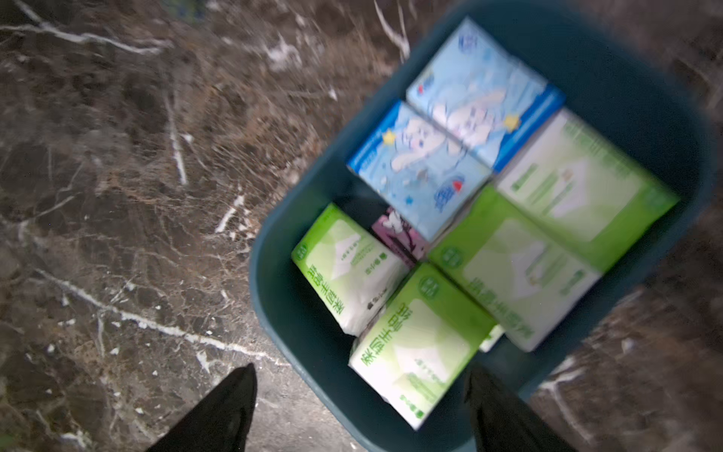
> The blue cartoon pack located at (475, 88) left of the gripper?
No
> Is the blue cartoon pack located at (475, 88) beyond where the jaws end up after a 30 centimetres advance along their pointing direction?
No
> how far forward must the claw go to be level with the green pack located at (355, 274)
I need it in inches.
~2.6 inches
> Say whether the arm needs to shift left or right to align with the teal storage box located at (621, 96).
Right
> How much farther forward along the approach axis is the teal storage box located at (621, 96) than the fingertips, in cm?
~10.2 centimetres
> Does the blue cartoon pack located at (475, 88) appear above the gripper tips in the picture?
Yes
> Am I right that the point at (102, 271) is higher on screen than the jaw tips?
Yes
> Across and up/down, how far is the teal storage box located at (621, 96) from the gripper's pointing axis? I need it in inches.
5.9 inches right, 3.4 inches up
